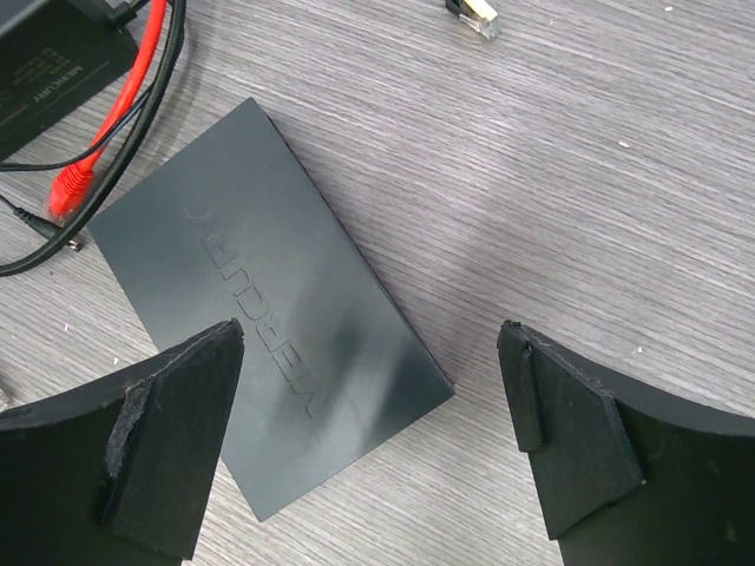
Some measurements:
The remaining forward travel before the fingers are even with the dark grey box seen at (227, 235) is 2.5 inches.
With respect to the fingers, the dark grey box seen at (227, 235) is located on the left.
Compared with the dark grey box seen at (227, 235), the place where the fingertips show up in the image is lower.
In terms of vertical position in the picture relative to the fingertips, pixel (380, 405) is further down.
